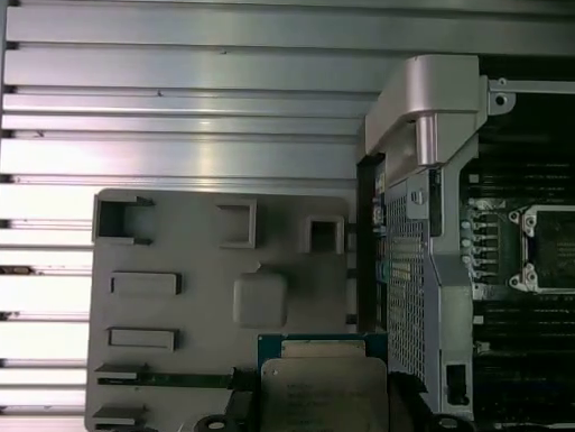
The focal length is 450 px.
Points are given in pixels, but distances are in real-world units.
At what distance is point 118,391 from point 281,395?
28.0cm

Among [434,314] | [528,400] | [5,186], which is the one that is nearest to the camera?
[434,314]

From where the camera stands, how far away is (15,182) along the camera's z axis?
15.45 inches

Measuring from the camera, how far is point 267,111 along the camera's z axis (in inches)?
15.64

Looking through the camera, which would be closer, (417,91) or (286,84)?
(417,91)

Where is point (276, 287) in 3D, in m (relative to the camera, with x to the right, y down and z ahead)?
(-0.006, 0.039, 0.243)

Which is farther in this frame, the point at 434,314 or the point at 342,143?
the point at 342,143

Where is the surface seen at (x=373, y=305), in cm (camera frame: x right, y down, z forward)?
(7.2, 7.5, 36.9)

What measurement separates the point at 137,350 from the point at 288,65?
0.920 ft

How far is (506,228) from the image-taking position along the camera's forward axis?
0.373 meters

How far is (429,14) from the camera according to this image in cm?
40.5

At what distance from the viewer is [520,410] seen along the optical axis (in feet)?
1.053

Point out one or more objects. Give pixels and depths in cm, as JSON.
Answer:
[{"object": "cpu", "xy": [321, 410], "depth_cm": 14.8}, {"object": "socket", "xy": [567, 249], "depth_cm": 37.1}]

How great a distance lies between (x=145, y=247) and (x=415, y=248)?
0.759ft

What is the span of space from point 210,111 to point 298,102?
0.260 feet

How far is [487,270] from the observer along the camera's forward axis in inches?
14.57

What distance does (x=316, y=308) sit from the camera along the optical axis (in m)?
0.381

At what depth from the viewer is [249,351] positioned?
0.377m
